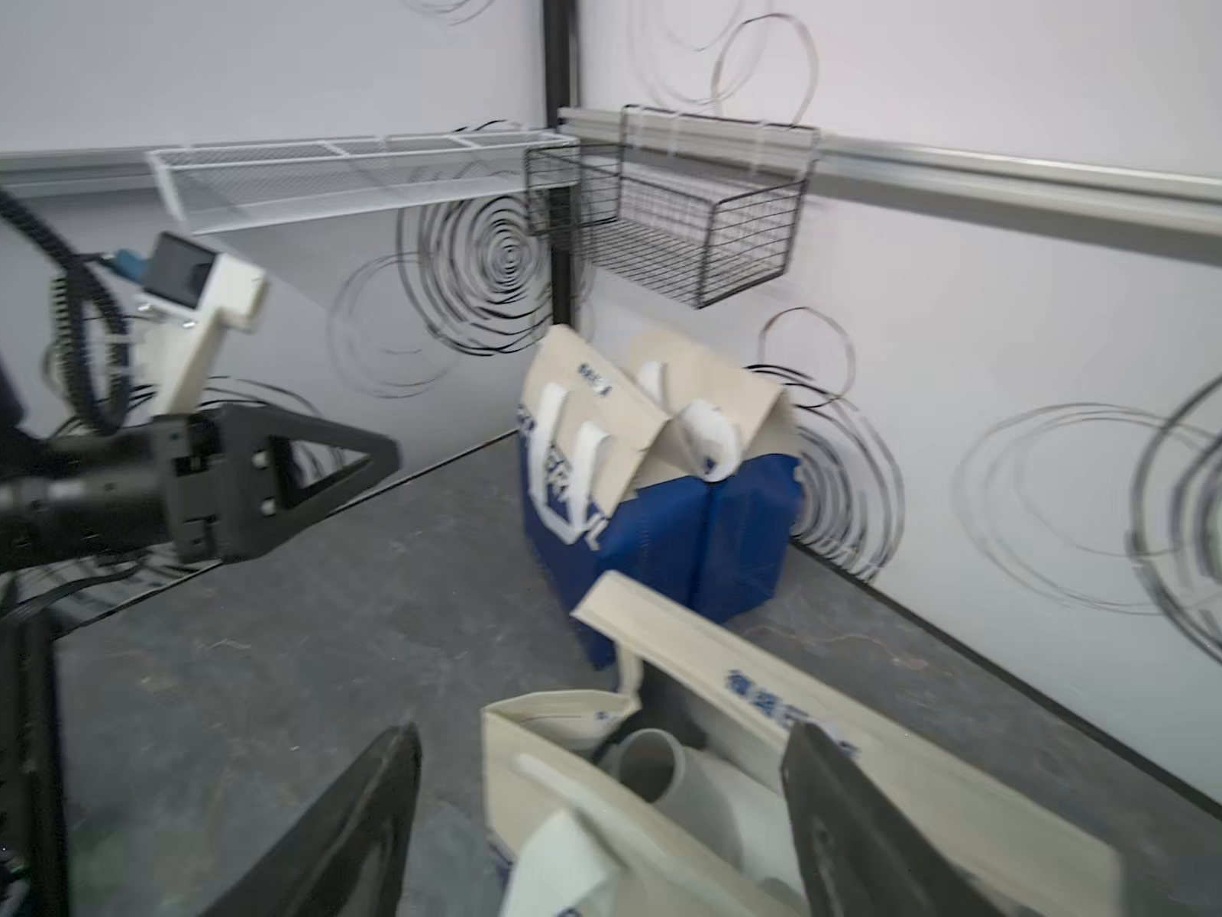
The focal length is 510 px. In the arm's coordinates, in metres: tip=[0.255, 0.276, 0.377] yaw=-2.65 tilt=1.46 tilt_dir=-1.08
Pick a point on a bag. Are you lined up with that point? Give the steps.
Bag: pixel (595, 854)
Where the gripper would land if lowered vertically: below the picture
Offset right in the picture ≈ -0.007 m
Offset up in the picture ≈ 0.032 m
Picture right, in the arm's axes = (cos(yaw), sin(yaw)) = (cos(-2.65), sin(-2.65)) = (-0.882, -0.472)
Picture up, in the arm's axes = (-sin(yaw), cos(yaw)) = (0.472, -0.882)
Move = offset right · picture right + offset up · picture up = -0.007 · (-0.882, -0.472) + 0.032 · (0.472, -0.882) = (0.021, -0.025) m
New position = tip + move = (0.255, 0.276) + (0.021, -0.025) = (0.276, 0.251) m
Length of the move = √(0.021² + (-0.025)²) = 0.033 m
Lined up (within 0.02 m)? 0.033 ≥ 0.02, so no
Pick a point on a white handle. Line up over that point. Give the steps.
White handle: pixel (584, 456)
Where the gripper would land if lowered vertically: below the picture
Offset right in the picture ≈ -0.022 m
Offset up in the picture ≈ 0.299 m
Picture right, in the arm's axes = (cos(yaw), sin(yaw)) = (cos(-2.65), sin(-2.65)) = (-0.882, -0.472)
Picture up, in the arm's axes = (-sin(yaw), cos(yaw)) = (0.472, -0.882)
Move = offset right · picture right + offset up · picture up = -0.022 · (-0.882, -0.472) + 0.299 · (0.472, -0.882) = (0.161, -0.253) m
New position = tip + move = (0.255, 0.276) + (0.161, -0.253) = (0.416, 0.023) m
Length of the move = √(0.161² + (-0.253)²) = 0.300 m
Lined up already (within 0.02 m)? 0.300 ≥ 0.02, so no
